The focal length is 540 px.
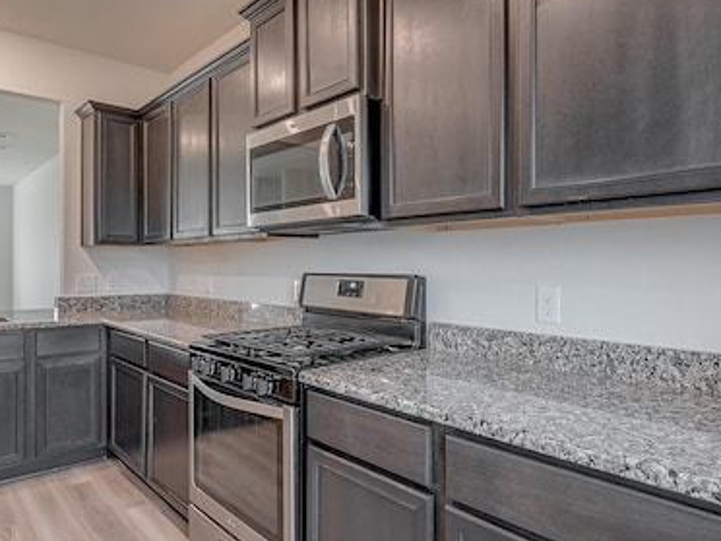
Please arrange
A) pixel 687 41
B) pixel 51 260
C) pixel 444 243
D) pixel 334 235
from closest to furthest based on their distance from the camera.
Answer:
pixel 687 41 < pixel 444 243 < pixel 334 235 < pixel 51 260

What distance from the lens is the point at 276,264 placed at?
299cm

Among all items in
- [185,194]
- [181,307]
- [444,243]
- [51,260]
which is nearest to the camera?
[444,243]

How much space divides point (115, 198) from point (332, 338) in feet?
7.19

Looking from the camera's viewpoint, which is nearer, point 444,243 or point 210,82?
point 444,243

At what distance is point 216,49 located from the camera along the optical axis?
3.53m

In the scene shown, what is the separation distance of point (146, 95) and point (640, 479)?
4.09 meters

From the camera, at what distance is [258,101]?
2253mm

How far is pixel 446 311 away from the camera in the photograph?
2.00m

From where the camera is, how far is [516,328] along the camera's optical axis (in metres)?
1.77

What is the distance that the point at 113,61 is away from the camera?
12.6 ft

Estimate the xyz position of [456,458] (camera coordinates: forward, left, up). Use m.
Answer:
(1.22, -0.22, -0.43)

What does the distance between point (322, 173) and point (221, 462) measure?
1126 mm

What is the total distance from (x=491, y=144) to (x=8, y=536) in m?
2.67

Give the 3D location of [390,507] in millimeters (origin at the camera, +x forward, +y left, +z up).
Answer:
(1377, -80, -602)

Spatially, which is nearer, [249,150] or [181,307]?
[249,150]

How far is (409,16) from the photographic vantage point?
1659 mm

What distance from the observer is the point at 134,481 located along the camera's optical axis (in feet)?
9.81

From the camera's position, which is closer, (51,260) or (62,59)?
(62,59)

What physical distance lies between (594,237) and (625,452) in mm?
796

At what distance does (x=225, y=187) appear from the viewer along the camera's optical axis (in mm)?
2730

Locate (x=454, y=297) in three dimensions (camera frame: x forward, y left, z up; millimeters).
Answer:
(1971, -352, -98)

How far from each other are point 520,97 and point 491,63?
0.14m
